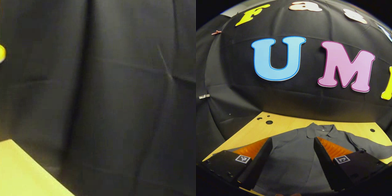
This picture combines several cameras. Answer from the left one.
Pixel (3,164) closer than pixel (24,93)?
yes
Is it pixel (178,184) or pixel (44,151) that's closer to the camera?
pixel (178,184)
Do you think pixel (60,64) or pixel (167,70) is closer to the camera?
pixel (167,70)
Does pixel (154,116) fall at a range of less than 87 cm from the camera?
yes
